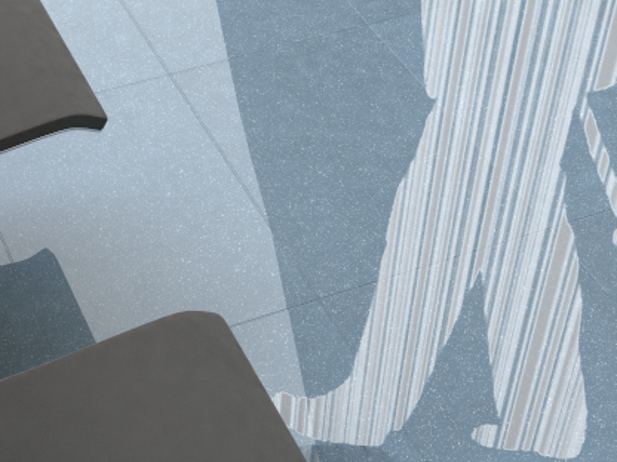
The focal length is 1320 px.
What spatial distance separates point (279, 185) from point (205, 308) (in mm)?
367

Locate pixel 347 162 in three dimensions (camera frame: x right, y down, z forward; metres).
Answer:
(0.08, -0.14, 2.71)

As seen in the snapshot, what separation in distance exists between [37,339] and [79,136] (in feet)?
1.86

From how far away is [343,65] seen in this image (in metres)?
2.95

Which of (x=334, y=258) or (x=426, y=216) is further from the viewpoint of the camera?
(x=334, y=258)

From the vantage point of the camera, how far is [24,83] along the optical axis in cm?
219

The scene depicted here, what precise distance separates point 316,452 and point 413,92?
995 mm

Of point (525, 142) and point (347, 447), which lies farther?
point (347, 447)

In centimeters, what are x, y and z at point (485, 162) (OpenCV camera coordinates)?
(23, -9, 177)

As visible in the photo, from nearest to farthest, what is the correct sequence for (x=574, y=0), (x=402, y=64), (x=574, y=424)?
(x=574, y=0), (x=574, y=424), (x=402, y=64)

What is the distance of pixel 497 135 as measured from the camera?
1.74 m

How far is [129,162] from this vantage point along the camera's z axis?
8.77 feet

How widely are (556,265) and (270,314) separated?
657 mm

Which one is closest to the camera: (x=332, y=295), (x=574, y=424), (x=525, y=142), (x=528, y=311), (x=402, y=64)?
(x=525, y=142)

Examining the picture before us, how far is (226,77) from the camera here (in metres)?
2.90

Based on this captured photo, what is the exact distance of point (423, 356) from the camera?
2.04 meters

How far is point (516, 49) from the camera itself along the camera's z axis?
1.64 m

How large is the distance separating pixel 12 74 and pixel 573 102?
3.23 feet

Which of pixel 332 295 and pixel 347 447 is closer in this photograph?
pixel 347 447

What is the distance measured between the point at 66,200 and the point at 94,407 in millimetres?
930

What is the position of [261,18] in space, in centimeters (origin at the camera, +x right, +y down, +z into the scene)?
(-11, -50, 307)

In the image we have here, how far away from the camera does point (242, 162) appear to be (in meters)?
2.69

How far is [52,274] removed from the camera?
7.98 ft
